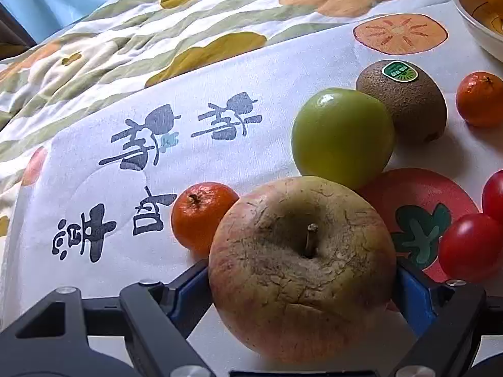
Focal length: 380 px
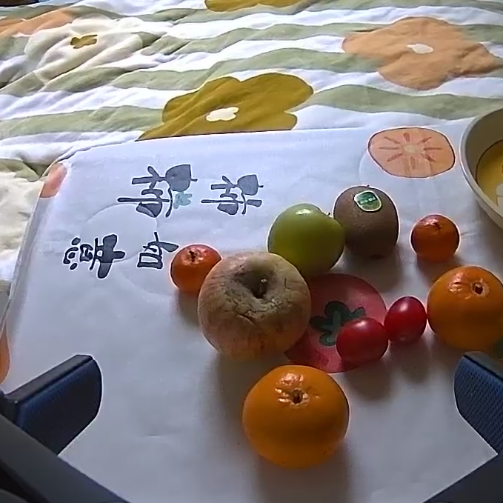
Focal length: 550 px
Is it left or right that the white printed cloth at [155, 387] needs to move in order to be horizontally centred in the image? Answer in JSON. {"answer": "right"}
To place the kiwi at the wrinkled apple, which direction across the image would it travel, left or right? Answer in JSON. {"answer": "left"}
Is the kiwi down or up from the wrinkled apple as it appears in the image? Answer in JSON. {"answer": "up"}
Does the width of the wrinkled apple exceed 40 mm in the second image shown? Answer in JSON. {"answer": true}
